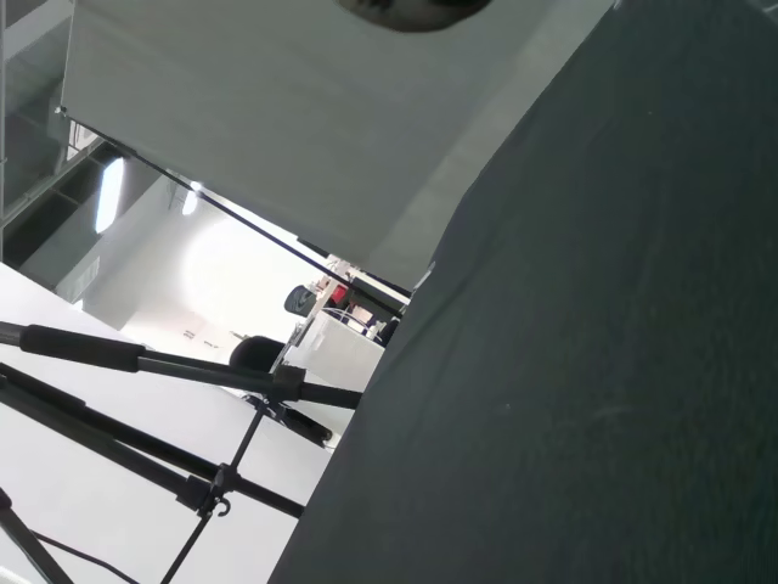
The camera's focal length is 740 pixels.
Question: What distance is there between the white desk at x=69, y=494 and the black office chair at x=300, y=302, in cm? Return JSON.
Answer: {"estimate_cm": 427}

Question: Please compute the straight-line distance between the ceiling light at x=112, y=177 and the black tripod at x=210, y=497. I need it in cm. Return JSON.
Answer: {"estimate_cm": 678}

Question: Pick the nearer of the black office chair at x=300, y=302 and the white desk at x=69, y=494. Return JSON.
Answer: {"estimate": "white desk"}

